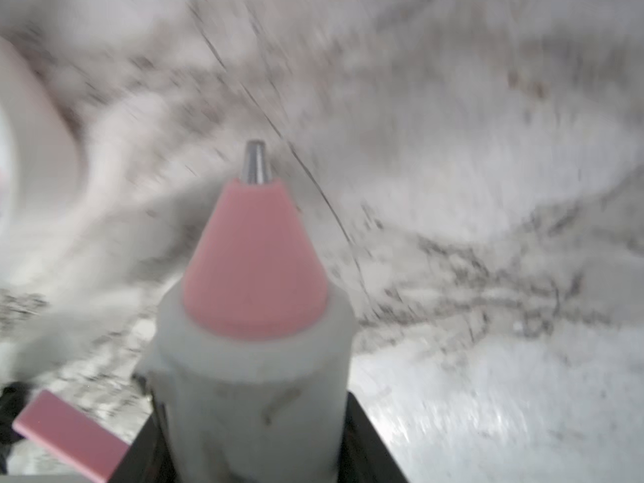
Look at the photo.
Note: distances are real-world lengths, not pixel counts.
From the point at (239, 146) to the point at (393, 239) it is 9.9cm.
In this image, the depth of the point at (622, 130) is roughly 17.9cm.
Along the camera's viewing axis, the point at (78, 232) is 20.3cm out.
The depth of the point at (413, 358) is 19.6cm.
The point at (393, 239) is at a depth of 19.0cm.
